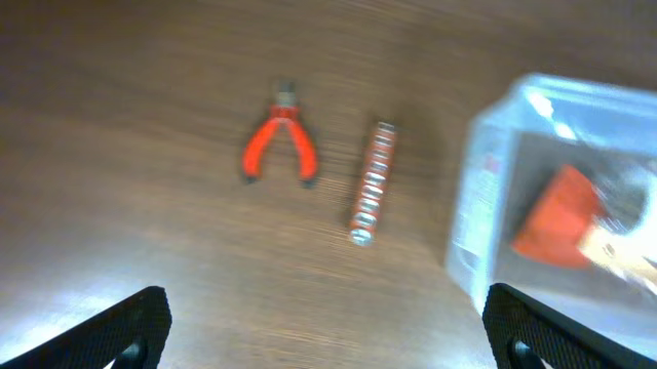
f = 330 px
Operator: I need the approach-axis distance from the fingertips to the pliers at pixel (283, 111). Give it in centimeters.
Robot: 25.9
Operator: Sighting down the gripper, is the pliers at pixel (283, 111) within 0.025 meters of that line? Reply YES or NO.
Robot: NO
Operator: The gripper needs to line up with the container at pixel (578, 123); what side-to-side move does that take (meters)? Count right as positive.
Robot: 0.221
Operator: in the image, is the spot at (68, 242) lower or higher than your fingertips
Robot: higher
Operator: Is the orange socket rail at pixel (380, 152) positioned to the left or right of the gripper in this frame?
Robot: right
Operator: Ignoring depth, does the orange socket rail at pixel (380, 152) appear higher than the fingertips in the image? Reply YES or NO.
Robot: YES
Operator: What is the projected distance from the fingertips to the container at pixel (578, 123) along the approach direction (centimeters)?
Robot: 21.9
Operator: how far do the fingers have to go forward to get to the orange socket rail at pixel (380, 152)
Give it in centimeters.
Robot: 23.9
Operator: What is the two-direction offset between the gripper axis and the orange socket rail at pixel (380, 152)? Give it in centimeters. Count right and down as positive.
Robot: 4.9, 4.3
